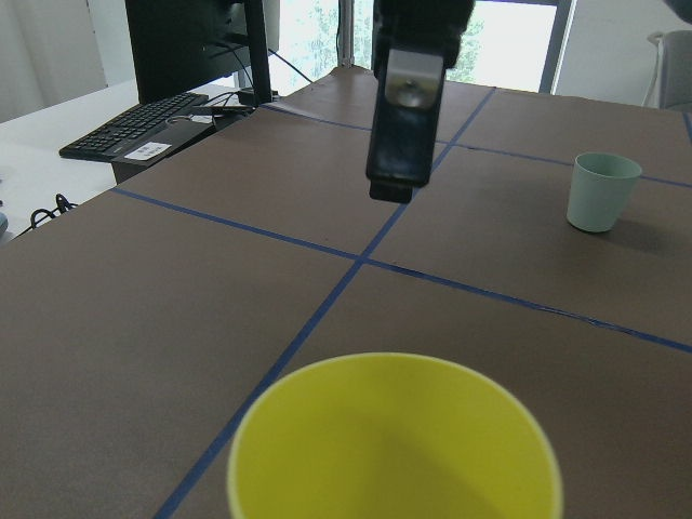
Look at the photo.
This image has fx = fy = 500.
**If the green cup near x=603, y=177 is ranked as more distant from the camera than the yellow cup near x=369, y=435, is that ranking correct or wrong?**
correct

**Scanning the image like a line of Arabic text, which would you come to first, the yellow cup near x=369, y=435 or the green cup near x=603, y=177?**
the green cup

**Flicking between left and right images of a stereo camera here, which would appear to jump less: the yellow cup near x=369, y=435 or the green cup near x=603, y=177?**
the green cup

